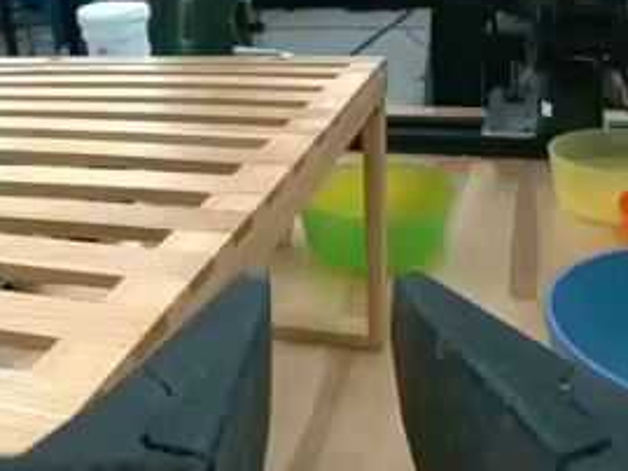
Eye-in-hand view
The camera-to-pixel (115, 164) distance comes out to 25.4 cm.
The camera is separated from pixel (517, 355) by 8.0 cm.
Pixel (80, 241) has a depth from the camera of 20.0 cm.
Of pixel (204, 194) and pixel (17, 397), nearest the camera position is pixel (17, 397).
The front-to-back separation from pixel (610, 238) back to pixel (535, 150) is 16.8 cm.
